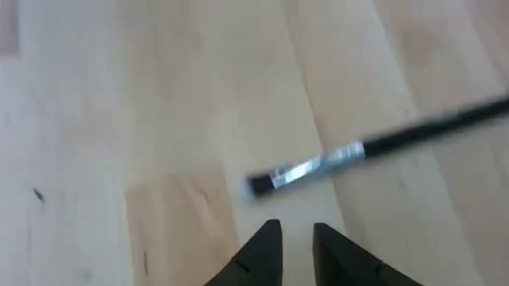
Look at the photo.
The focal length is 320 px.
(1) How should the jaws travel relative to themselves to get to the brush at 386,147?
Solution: right: 3.9 cm, up: 2.1 cm, forward: 3.8 cm
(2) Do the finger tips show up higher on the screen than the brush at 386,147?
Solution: no
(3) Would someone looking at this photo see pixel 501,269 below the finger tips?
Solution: yes
